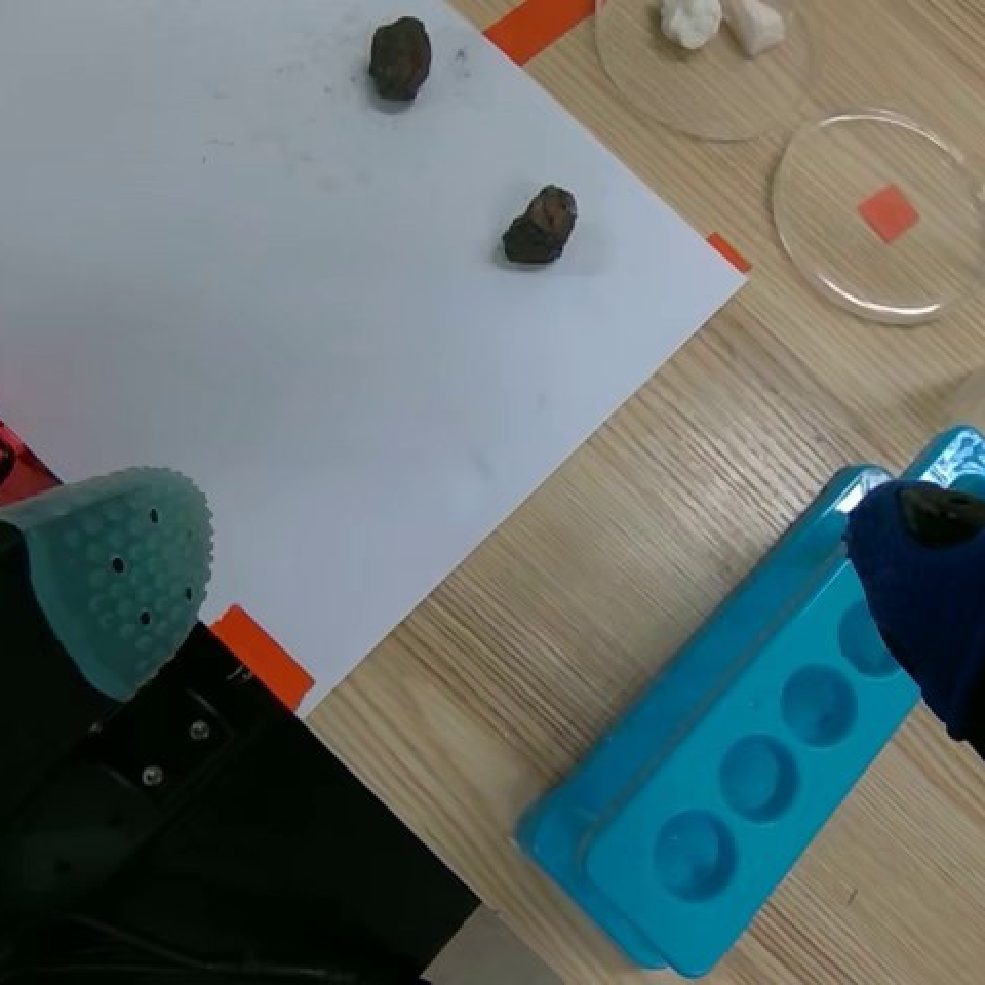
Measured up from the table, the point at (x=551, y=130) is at zero centimetres.
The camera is twenty-six centimetres above the table.
